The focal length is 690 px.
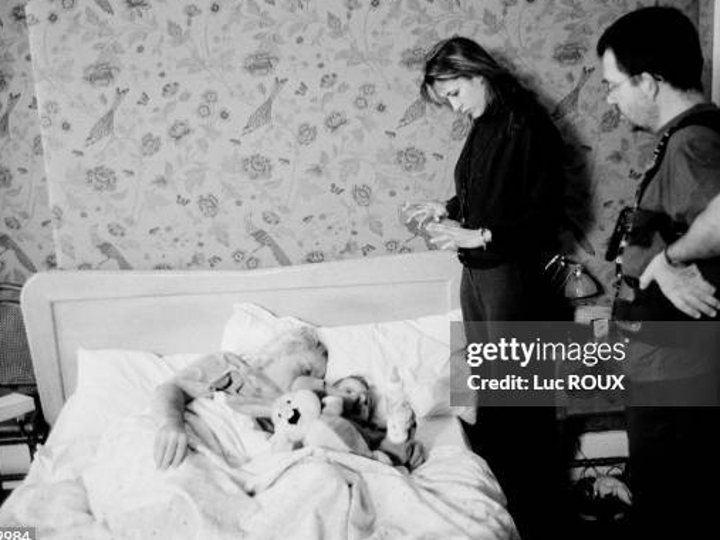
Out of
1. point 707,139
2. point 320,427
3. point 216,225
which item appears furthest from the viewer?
point 216,225

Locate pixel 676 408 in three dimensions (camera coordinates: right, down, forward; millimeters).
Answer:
(689, 301, 1485)

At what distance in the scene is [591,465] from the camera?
2.37 metres

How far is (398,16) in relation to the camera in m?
2.32

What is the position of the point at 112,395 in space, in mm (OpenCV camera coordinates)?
(-790, 402, 2215)

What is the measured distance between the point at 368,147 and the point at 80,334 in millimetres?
1202

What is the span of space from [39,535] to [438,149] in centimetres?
167

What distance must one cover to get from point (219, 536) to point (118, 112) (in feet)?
5.02

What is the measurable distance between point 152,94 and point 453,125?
1040 millimetres

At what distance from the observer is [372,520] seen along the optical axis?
1.48 metres

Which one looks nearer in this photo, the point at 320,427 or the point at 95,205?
the point at 320,427

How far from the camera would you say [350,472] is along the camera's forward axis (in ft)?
5.19

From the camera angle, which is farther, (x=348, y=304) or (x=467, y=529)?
(x=348, y=304)

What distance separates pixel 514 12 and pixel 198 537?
1904mm

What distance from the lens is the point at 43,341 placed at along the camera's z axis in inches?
95.0

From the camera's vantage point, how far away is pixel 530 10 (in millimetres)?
2339

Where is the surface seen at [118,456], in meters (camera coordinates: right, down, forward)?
(-0.59, 0.46, 1.70)

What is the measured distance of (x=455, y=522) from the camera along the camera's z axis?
1459 millimetres

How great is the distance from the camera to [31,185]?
8.77 ft

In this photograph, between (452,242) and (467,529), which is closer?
(467,529)

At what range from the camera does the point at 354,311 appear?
8.05ft

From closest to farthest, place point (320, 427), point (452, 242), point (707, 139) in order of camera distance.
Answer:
point (707, 139) < point (320, 427) < point (452, 242)

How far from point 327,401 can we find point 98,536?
61 centimetres
